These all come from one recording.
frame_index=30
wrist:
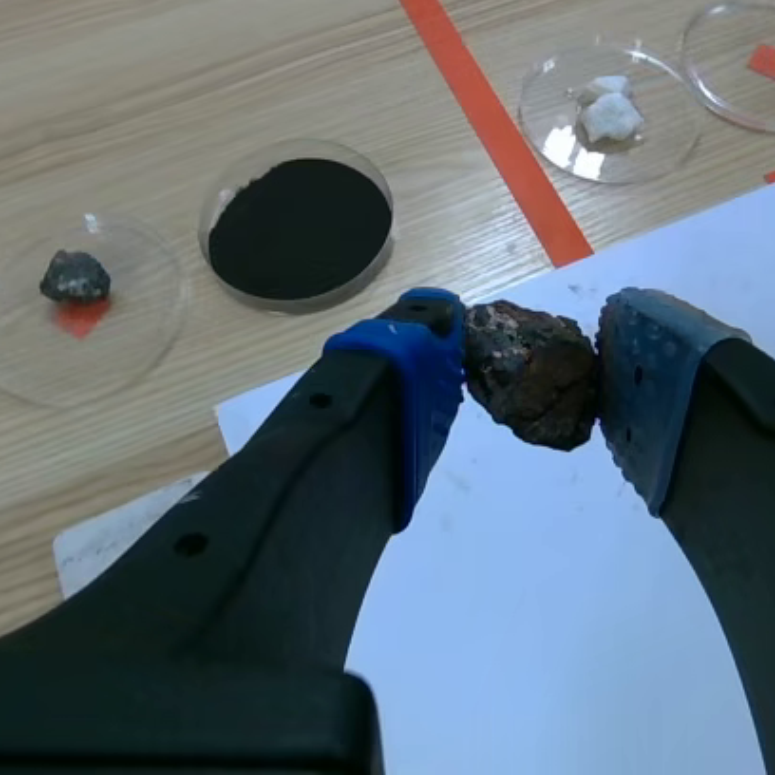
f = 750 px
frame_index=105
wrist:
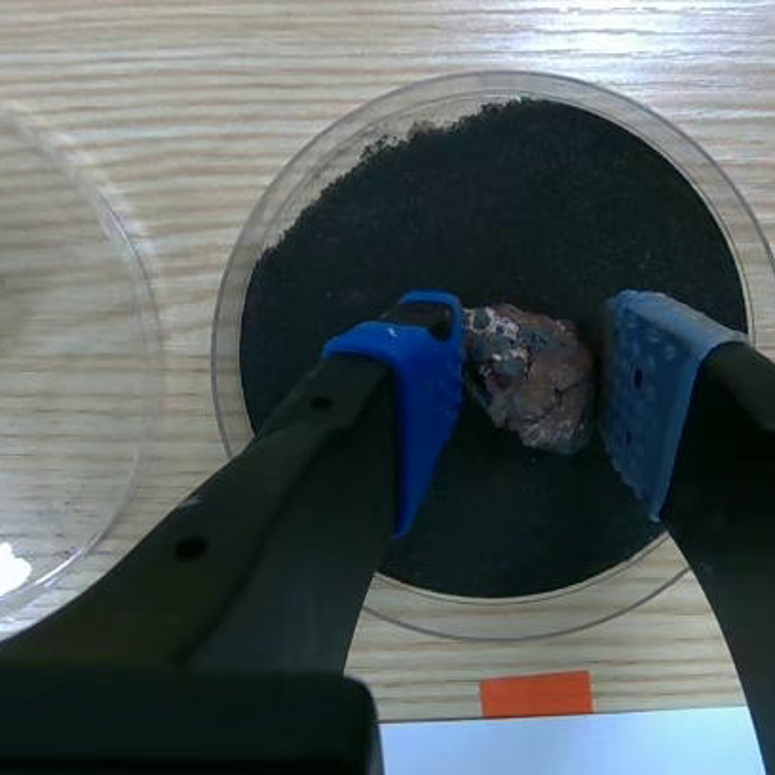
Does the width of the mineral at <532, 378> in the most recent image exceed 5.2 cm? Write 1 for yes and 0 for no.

0

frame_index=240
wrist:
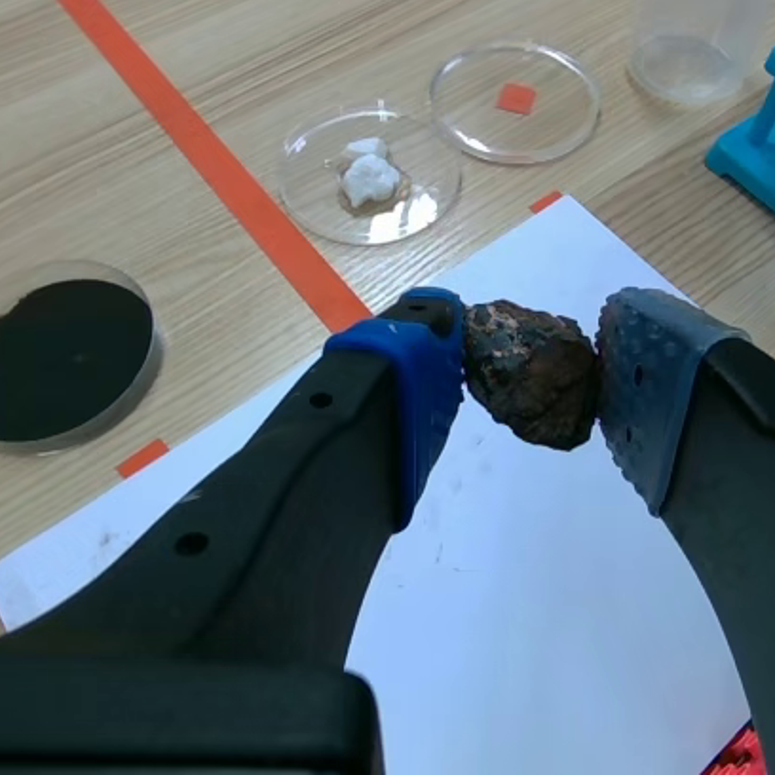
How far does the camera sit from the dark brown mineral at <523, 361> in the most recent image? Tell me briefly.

Estimated at 13.9 cm.

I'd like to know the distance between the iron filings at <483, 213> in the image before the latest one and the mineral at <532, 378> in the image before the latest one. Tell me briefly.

Just about 3.3 cm.

